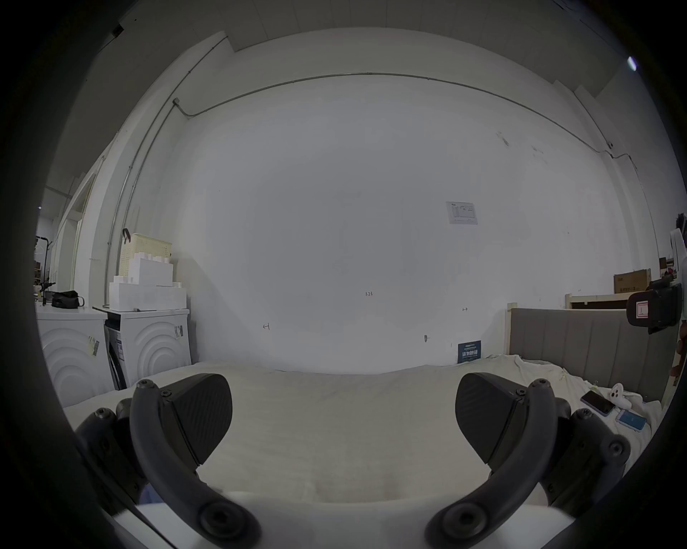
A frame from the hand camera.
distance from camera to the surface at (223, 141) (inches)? Roughly 55.8 inches.
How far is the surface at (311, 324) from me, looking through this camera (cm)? Close to 117.2 centimetres.
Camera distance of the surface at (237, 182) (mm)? 1336 millimetres.
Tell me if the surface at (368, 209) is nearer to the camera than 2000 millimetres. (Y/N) Y
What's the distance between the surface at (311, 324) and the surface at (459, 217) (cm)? Estimated: 117.5 centimetres.
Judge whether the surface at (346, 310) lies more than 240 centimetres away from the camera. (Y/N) N
